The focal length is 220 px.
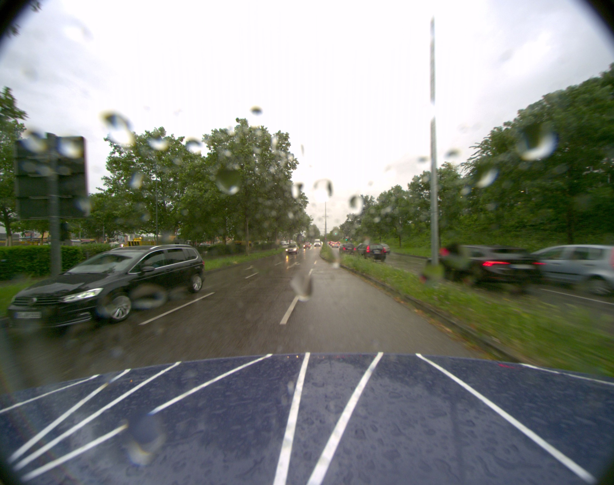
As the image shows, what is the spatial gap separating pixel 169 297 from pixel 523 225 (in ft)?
106

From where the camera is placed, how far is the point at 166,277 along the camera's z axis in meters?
5.89

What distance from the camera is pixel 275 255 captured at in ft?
95.0

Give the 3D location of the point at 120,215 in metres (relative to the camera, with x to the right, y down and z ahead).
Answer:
(-17.85, -2.79, 20.51)

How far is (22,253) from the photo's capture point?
11650 millimetres

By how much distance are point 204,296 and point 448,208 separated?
1047 inches

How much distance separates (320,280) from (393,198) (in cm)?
3943

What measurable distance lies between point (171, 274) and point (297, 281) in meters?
4.92

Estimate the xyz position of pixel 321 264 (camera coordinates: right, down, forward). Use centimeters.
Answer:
(103, 152, 1666)

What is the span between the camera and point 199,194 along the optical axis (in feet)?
64.2

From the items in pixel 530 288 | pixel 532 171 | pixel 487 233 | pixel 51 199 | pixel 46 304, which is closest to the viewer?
pixel 46 304

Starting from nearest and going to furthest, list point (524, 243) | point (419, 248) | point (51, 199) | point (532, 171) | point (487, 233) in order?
point (51, 199) < point (532, 171) < point (524, 243) < point (487, 233) < point (419, 248)

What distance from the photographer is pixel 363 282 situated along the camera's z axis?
8.89 meters

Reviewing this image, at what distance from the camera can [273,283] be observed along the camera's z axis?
30.6 ft

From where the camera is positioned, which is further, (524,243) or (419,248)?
(419,248)

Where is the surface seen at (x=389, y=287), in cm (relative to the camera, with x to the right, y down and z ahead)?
(259, 135, 688)

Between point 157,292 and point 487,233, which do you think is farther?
point 487,233

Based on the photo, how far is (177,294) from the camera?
6.40 metres

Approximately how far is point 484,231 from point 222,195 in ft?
110

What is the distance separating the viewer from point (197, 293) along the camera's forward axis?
743cm

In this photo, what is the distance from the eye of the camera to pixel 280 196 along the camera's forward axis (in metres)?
24.4

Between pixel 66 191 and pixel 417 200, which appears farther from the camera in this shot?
pixel 417 200

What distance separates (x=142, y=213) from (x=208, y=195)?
805 centimetres
